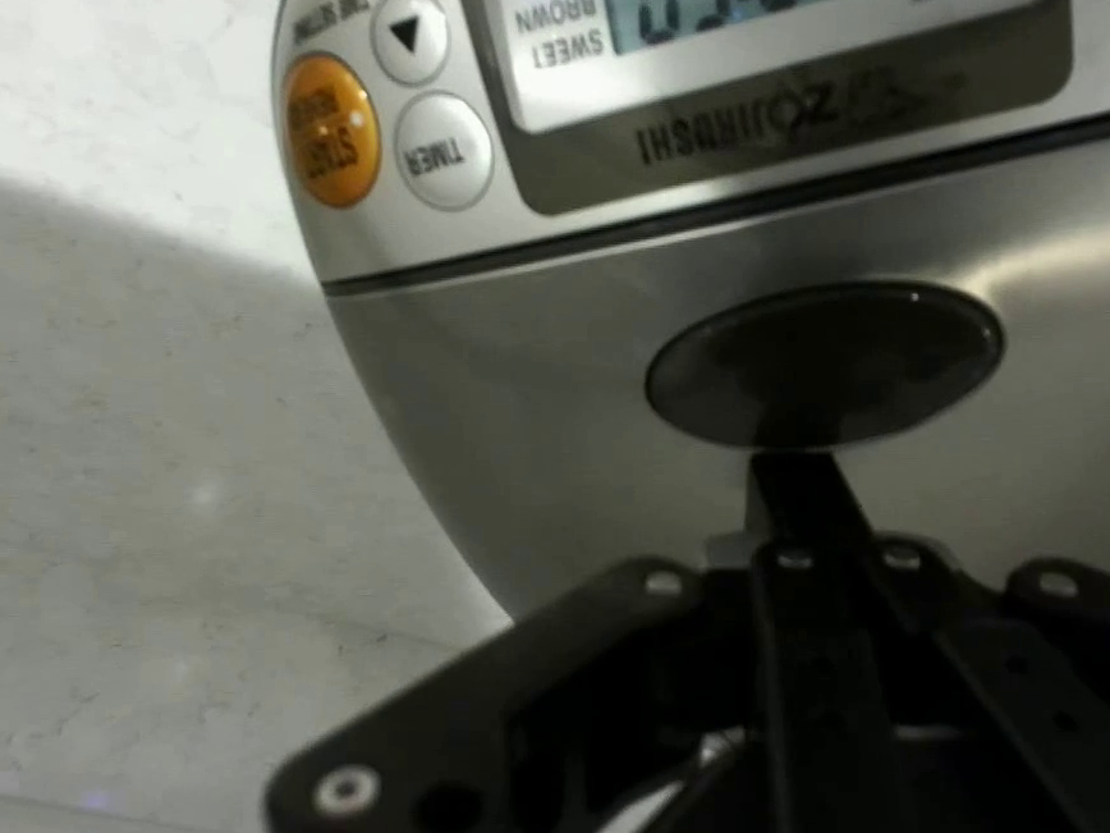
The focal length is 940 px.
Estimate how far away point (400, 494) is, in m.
0.551
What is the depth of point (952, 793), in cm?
8.7
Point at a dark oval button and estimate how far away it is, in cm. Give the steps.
Position in the image: (825, 366)
Endpoints: (648, 398), (1000, 334)
Apparent size = sqrt((1000 - 648)^2 + (398 - 334)^2) = 358 px
Physical size: about 5.9 cm
Depth = focal length * physical size / apparent size = 940 * 5.9 / 358 = 15.5 cm
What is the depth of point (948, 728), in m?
0.099
